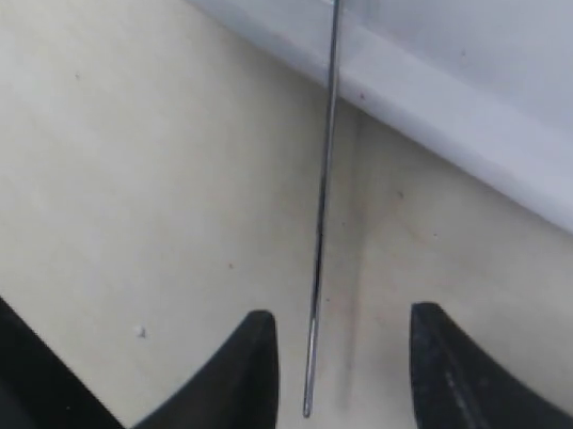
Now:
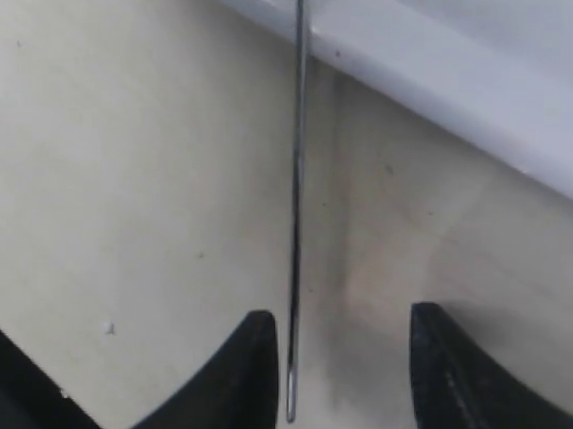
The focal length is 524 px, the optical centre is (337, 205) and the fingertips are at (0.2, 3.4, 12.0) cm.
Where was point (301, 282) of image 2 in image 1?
[319, 292]
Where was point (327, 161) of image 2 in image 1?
[346, 186]
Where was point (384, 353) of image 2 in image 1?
[392, 360]
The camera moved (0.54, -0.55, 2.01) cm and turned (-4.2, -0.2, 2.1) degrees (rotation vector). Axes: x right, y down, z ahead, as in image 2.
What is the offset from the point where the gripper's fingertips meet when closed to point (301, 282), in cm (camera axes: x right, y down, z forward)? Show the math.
In image 1: (319, 292)
Lens distortion: small
With the camera's turn undone = (319, 292) rotated by (4.2, 0.2, -2.1) degrees = (323, 253)
Shift in y = 253 - 282 = -29 px
Pixels from centre = 253 - 205 = 48 px
Depth = (focal length * move down - pixels from centre * move ahead) / shift = (524 * (-0.55) - 48 * 2.01) / (-29) = (-288.2 - 96.48) / (-29) = -384.68 / (-29) = 13.3 cm
Right of the camera = (x - centre x) * depth / focal length = (301 - 337) * 13.3 / 524 = -0.9 cm
Down from the camera = (y - centre y) * depth / focal length = (282 - 205) * 13.3 / 524 = 2.0 cm
Offset = (right, down, depth) - fingertips = (-0.9, 2.0, 13.3) - (0.2, 3.4, 12.0) = (-1.1, -1.4, 1.3) cm
Between the fingers? no
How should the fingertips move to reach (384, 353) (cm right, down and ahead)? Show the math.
In image 1: (392, 360)
Lens distortion: small
With the camera's turn undone = (392, 360) rotated by (4.2, 0.2, -2.1) degrees = (398, 317)
Shift in y = 317 - 353 = -36 px
Pixels from centre = 317 - 205 = 112 px
Depth = (focal length * move down - pixels from centre * move ahead) / shift = (524 * (-0.55) - 112 * 2.01) / (-36) = (-288.2 - 225.12) / (-36) = -513.32 / (-36) = 14.3 cm
Right of the camera = (x - centre x) * depth / focal length = (384 - 337) * 14.3 / 524 = 1.3 cm
Down from the camera = (y - centre y) * depth / focal length = (353 - 205) * 14.3 / 524 = 4.0 cm
Offset = (right, down, depth) - fingertips = (1.3, 4.0, 14.3) - (0.2, 3.4, 12.0) = (1.1, 0.6, 2.3) cm
Between the fingers? no
